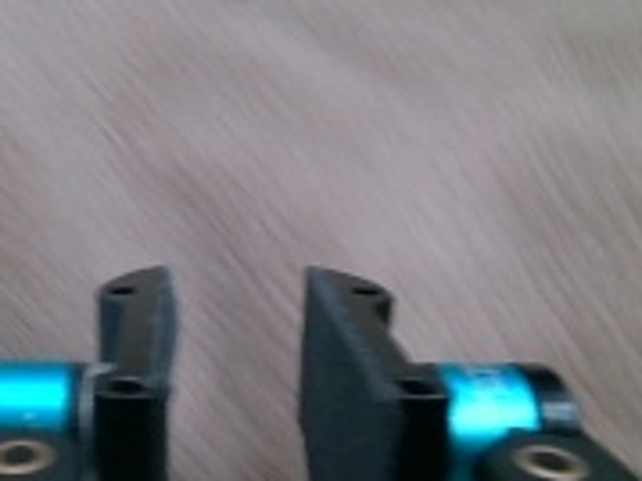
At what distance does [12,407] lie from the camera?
77 mm

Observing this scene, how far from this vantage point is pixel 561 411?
3.44 inches

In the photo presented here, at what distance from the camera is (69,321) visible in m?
0.14

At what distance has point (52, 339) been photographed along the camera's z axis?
0.14 metres

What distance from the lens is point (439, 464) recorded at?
80 mm
